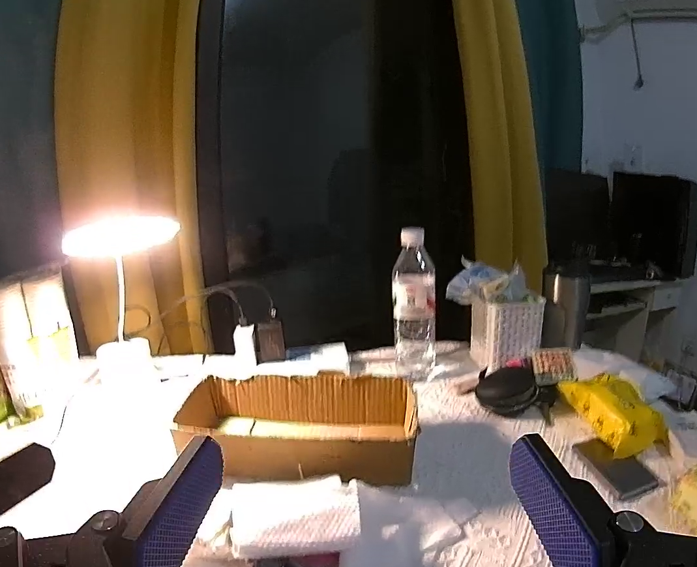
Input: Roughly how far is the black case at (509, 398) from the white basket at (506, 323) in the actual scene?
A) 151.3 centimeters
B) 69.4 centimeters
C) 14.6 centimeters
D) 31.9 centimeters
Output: C
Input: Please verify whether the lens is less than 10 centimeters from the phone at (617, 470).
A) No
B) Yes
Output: A
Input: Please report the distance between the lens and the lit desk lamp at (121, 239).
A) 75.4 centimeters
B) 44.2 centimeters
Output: B
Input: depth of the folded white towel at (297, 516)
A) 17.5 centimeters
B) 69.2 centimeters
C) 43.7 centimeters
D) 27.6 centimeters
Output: D
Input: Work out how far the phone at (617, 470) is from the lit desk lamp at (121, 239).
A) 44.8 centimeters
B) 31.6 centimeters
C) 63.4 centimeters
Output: C
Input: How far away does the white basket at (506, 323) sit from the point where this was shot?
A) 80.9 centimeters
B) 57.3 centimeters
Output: B
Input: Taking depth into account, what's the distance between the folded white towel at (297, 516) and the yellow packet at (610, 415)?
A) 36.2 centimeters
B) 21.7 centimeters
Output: A
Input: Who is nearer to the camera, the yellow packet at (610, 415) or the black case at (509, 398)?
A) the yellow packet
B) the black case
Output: A
